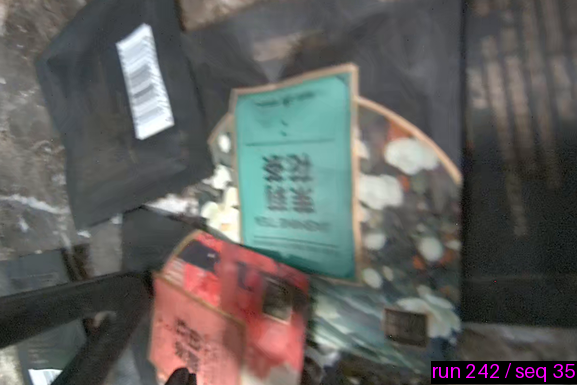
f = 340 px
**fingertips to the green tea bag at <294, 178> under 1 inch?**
no

